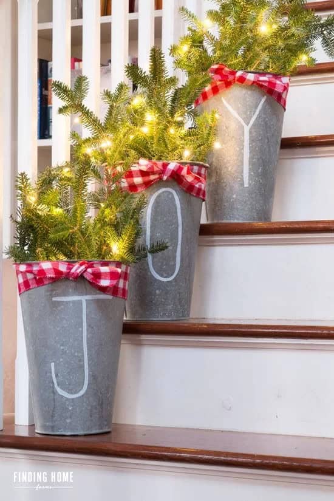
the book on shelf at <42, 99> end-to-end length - 0.27 meters
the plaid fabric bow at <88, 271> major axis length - 0.20 meters
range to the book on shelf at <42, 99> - 3.80 meters
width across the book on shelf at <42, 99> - 0.03 meters
